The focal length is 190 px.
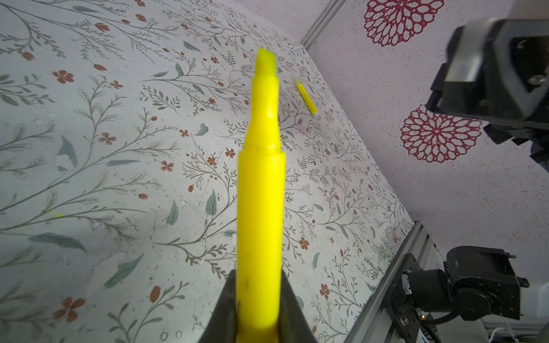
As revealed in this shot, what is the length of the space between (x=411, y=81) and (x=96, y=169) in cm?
77.9

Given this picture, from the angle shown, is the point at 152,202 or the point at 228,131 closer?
the point at 152,202

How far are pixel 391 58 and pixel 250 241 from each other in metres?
0.785

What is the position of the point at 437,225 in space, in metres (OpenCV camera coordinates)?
(0.537, 0.156, 0.573)

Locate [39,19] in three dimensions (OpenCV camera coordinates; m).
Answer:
(-0.249, -0.161, 0.217)

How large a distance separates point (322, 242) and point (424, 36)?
646 mm

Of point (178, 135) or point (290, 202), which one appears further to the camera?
point (290, 202)

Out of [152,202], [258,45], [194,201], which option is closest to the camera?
[152,202]

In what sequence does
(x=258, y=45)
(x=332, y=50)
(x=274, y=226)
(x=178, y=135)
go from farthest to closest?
1. (x=332, y=50)
2. (x=258, y=45)
3. (x=178, y=135)
4. (x=274, y=226)

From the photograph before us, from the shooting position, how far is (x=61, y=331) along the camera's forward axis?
0.424 feet

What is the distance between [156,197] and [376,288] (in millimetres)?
381

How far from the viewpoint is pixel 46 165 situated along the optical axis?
0.164 metres

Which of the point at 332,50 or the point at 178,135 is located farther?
the point at 332,50

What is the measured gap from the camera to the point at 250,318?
62mm

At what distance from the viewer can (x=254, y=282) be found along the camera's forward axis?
61mm

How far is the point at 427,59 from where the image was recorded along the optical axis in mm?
551

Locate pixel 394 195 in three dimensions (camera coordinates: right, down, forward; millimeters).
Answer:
(417, 75, 588)

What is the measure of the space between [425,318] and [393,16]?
0.751 m

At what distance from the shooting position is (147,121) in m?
0.236

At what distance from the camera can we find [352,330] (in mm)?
267

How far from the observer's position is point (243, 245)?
6.1 centimetres

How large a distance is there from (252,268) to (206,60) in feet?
1.259

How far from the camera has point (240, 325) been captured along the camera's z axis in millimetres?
63
